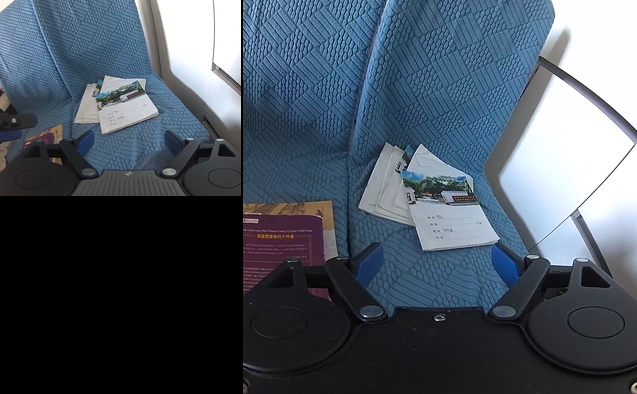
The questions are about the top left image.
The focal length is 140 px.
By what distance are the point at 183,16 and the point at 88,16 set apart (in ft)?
1.030

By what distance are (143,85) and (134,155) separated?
280mm

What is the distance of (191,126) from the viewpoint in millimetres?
318

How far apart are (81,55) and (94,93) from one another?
0.506ft

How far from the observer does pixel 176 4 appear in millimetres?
335

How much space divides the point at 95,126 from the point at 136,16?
1.323 feet

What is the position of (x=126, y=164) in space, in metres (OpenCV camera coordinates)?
(0.012, 0.156, 0.293)

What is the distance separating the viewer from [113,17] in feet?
1.402

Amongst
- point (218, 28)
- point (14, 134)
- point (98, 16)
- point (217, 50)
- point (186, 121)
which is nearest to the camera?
point (14, 134)

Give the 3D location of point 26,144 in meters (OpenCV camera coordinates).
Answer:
(-0.340, 0.162, 0.387)

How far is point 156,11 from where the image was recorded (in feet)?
1.551

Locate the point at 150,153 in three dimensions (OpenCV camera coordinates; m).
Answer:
(0.068, 0.128, 0.292)

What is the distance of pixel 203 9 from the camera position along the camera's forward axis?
0.797ft

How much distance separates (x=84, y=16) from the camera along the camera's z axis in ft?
1.336

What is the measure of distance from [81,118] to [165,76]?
46.8 centimetres

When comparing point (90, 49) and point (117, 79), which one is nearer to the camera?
point (90, 49)

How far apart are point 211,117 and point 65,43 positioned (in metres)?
0.574

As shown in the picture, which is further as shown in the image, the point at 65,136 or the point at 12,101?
the point at 12,101

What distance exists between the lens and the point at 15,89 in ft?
1.714

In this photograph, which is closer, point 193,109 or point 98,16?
point 98,16

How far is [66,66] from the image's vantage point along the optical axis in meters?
0.486

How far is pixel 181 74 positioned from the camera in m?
0.508

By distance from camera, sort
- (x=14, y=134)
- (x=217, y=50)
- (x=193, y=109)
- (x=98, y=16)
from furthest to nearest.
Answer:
(x=193, y=109), (x=98, y=16), (x=217, y=50), (x=14, y=134)
